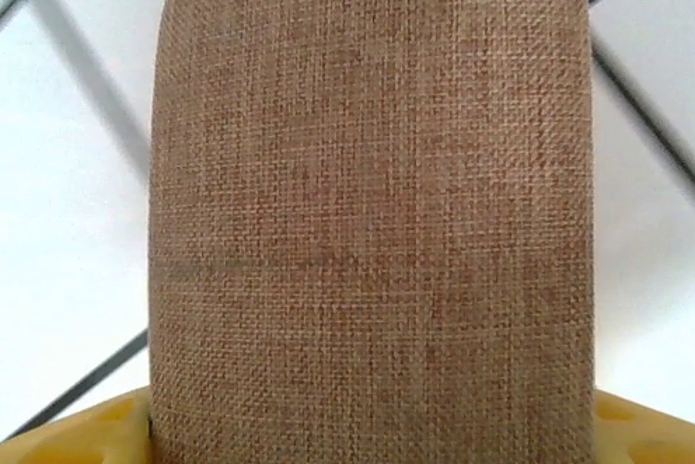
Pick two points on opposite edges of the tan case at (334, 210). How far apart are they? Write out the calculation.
Actual size ~ 5.6 cm
Endpoints: (150, 210), (592, 210)
Size in the image = 592 - 150 = 442 px
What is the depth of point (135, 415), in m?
0.079
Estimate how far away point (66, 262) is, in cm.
15.4
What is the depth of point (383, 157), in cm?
6.3
